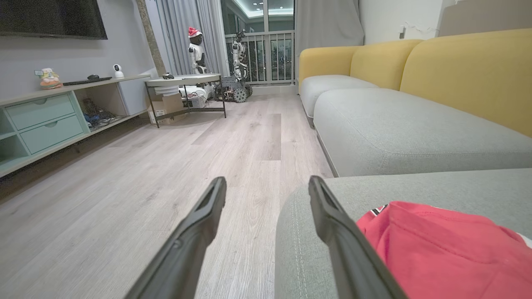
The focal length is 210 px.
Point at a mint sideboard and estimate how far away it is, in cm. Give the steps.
Pixel: (41, 116)
Opposite edges: (57, 88), (80, 140)
Size in pixels = √((80 − 57)² + (140 − 88)²) = 57 px
Physical size ≈ 36.7 cm
Distance from the camera = focal length × physical size / size in pixels = 210 × 36.7 / 57 = 135.2 cm
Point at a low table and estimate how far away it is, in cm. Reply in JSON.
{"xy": [182, 81], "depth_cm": 201.1}
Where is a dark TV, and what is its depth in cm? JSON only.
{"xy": [50, 18], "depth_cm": 151.7}
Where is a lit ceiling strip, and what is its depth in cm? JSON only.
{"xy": [253, 14], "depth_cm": 353.2}
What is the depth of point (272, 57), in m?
3.689
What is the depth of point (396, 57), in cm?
152.0
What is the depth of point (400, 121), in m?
0.752
